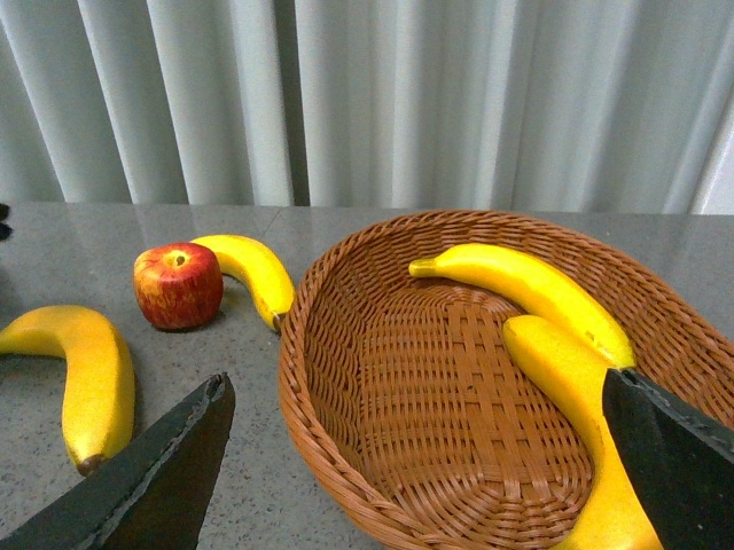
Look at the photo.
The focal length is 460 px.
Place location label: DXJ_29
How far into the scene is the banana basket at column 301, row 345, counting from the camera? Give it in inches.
10.4
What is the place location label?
DXJ_29
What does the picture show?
A brown wicker basket with two bananas in it sits on a grey surface, with two more bananas and a red apple beside it.
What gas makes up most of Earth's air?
Nitrogen
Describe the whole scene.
A large brown woven basket holding two bananas stands on a speckled grey surface. To its left are a red apple and two more bananas, and a pale curtain hangs behind. Dark gripper fingers reach in from the lower edges of the view.
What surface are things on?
They are on a speckled grey tabletop.
